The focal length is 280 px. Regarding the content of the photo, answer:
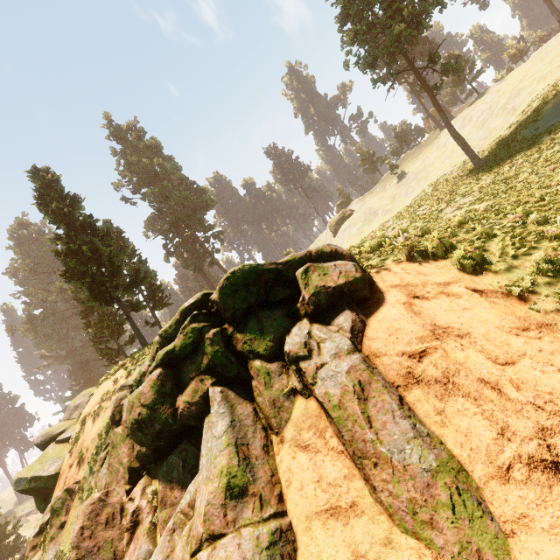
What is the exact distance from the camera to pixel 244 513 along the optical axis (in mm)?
4953

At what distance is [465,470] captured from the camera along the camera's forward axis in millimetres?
4078

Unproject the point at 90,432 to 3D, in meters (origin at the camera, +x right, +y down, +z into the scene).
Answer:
(-8.62, 6.94, 12.73)

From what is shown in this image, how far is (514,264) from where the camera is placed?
6.45 meters

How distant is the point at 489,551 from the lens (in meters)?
3.39

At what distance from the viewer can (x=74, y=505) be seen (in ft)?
35.8

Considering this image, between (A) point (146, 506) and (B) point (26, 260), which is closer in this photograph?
(A) point (146, 506)

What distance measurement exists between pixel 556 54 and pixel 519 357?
44957 mm

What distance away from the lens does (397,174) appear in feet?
171

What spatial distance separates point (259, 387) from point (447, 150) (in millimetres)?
44912

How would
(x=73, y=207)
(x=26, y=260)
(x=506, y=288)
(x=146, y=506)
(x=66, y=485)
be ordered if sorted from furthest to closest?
1. (x=26, y=260)
2. (x=73, y=207)
3. (x=66, y=485)
4. (x=146, y=506)
5. (x=506, y=288)

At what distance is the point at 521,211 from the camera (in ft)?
29.0

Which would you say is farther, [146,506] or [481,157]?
[481,157]

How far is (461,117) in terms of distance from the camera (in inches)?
1617

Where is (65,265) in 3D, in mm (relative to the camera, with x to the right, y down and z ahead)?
(-15643, -1051, 20391)

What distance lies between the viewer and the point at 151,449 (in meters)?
8.79

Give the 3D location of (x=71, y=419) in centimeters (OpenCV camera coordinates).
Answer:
(-1233, 825, 1655)

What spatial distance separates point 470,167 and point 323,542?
32.7 m

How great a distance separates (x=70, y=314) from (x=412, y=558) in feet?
260

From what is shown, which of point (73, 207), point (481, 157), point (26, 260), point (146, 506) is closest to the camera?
point (146, 506)

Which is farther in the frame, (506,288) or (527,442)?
(506,288)

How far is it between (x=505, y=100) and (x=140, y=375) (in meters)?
45.6

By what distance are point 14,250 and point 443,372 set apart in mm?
103718
